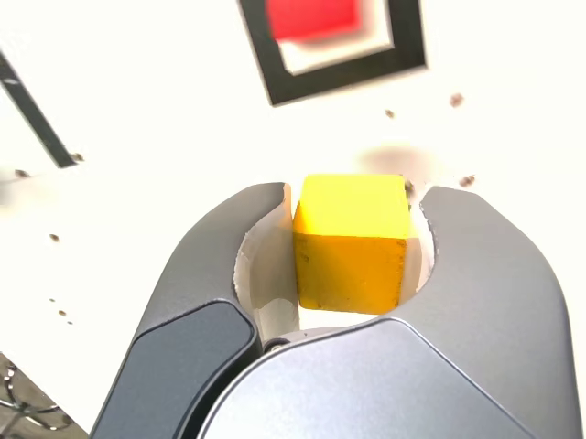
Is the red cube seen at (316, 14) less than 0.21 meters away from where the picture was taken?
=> Yes
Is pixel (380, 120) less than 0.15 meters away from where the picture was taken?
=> No
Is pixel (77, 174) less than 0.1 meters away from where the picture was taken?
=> No
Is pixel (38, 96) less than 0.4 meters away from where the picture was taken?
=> Yes
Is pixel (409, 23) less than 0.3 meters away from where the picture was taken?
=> Yes
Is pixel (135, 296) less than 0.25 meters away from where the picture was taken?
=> No
